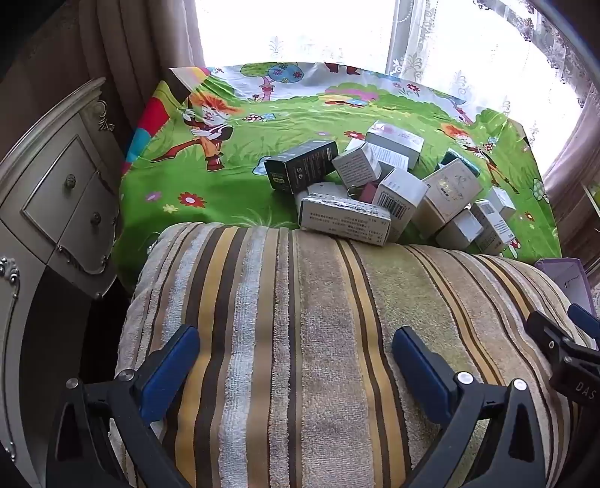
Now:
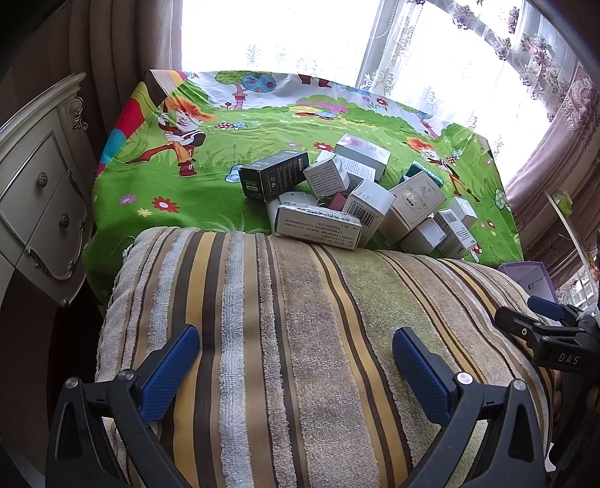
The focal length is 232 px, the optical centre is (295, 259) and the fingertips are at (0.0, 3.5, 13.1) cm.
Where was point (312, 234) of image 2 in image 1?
[338, 228]
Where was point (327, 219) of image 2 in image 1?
[353, 213]
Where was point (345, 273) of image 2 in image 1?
[370, 274]
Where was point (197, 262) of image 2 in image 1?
[214, 260]
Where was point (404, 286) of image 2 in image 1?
[433, 290]
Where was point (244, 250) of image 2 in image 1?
[264, 246]
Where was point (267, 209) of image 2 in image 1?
[296, 201]
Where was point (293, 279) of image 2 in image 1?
[313, 279]
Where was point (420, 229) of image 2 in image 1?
[456, 222]
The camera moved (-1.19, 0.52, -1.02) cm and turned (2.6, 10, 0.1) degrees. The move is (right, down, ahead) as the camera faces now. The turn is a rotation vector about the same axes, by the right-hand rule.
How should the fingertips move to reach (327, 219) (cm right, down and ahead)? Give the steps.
Same point in image 1: (353, 213)
Lens distortion: too large to triangulate
Depth ~ 19.0 cm
Right of the camera = (x - centre x) * depth / focal length = (327 - 295) * 19.0 / 232 = 2.6 cm
Down from the camera = (y - centre y) * depth / focal length = (219 - 259) * 19.0 / 232 = -3.3 cm
From the fingertips = (right, down, depth) - fingertips = (2.6, -3.3, 19.0) - (0.0, 3.5, 13.1) = (2.6, -6.8, 5.9) cm
Between the fingers? no
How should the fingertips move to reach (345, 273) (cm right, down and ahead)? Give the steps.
Same point in image 1: (370, 274)
Lens distortion: too large to triangulate
Depth ~ 15.9 cm
Right of the camera = (x - centre x) * depth / focal length = (345 - 295) * 15.9 / 232 = 3.4 cm
Down from the camera = (y - centre y) * depth / focal length = (273 - 259) * 15.9 / 232 = 1.0 cm
From the fingertips = (right, down, depth) - fingertips = (3.4, 1.0, 15.9) - (0.0, 3.5, 13.1) = (3.4, -2.5, 2.8) cm
Between the fingers? no
